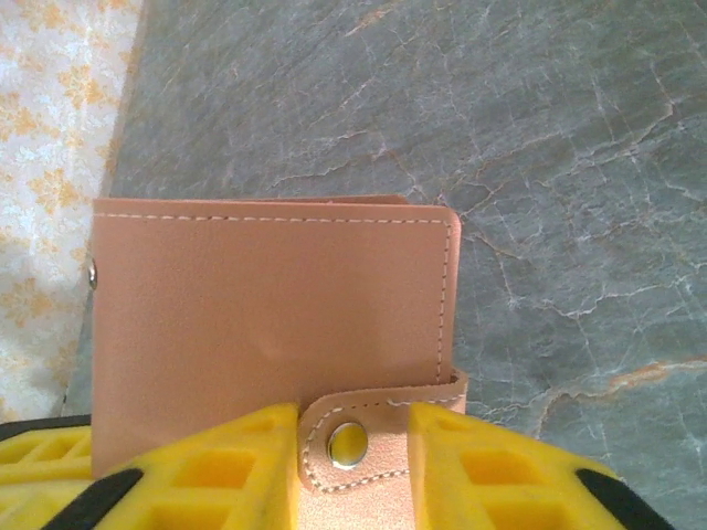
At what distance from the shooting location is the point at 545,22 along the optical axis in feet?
0.687

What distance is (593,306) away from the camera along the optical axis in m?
0.172

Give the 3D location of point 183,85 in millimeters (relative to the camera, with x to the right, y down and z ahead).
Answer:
(-180, -182, 443)

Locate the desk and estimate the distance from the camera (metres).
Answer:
(574, 166), 0.188 metres

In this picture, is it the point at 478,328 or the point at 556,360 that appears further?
the point at 478,328

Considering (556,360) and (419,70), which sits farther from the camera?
(419,70)

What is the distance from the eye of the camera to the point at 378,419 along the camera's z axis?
8.9cm

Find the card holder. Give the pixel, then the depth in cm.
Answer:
(265, 320), 8.9 cm

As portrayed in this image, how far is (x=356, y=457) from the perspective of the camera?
8.7cm

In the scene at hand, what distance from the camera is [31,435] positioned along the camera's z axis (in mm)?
117

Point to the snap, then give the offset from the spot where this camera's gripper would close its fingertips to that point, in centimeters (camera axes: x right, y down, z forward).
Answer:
(347, 442), offset (-0.3, 0.1, -0.7)

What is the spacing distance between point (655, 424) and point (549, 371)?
3.9cm

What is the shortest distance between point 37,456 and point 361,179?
0.203m

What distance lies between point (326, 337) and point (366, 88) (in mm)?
226

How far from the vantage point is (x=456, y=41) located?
0.240 metres

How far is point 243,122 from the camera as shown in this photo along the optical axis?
14.09 inches

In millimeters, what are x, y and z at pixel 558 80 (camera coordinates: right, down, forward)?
(93, -85, 200)

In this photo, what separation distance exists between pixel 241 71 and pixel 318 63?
0.101m

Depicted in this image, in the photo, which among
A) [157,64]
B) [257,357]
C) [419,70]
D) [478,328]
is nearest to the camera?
[257,357]

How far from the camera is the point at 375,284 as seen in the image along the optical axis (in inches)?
3.55
